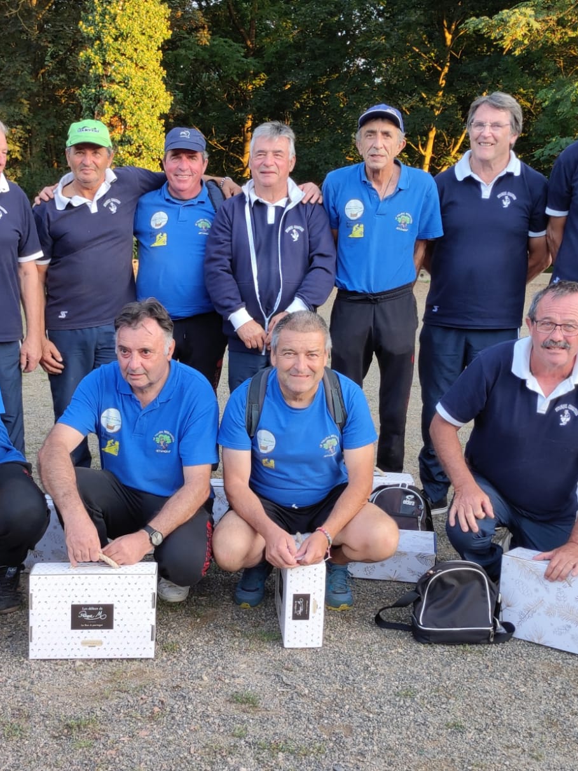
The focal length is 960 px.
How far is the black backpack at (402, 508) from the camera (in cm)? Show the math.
Edge pixels: (371, 501), (426, 501)
Physical span ≈ 27.3 cm
Apparent span = 426 − 371 = 55 px
Distance = focal length × physical span / apparent span = 960 × 27.3 / 55 = 476.5 cm
